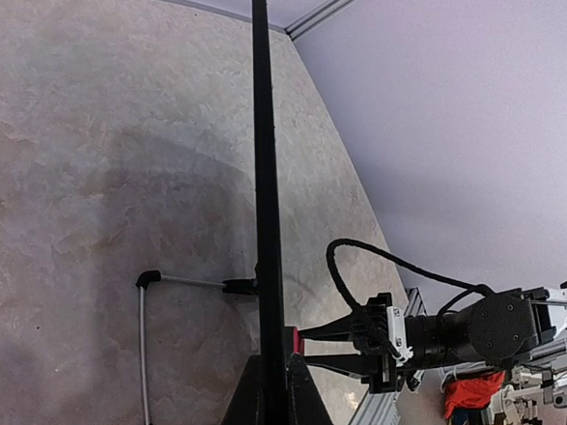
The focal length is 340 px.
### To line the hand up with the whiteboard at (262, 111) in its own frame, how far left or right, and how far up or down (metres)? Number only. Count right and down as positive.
(-0.003, -0.066)

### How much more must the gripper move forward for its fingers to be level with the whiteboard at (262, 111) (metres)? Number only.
0.039

